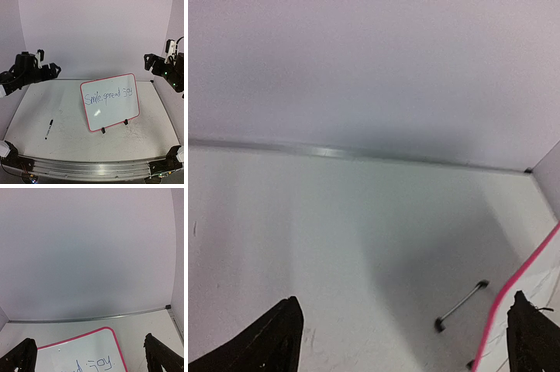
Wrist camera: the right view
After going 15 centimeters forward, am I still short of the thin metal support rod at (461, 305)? Yes
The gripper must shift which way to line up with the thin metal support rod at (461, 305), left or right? Right
